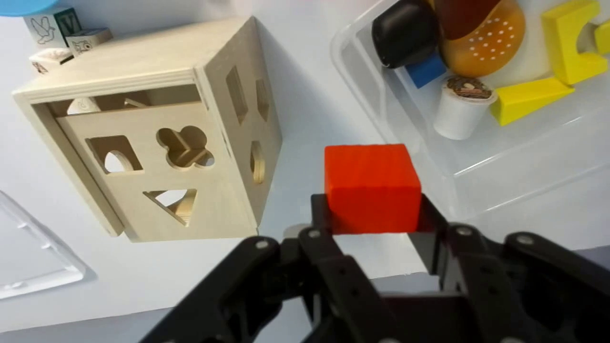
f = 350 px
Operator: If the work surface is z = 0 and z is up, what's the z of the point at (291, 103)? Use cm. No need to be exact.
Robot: Its height is 0 cm.
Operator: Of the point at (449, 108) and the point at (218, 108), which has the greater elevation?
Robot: The point at (218, 108) is higher.
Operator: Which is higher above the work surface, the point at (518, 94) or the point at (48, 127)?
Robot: It's the point at (48, 127).
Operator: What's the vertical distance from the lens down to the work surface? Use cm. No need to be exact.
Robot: It's 34 cm up.
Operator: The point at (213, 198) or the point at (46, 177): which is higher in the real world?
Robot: It's the point at (213, 198).
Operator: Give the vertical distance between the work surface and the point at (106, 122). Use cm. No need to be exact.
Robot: Its height is 13 cm.
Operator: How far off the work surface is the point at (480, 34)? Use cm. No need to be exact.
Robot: Its height is 2 cm.
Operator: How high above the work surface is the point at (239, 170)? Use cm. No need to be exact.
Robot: Its height is 14 cm.
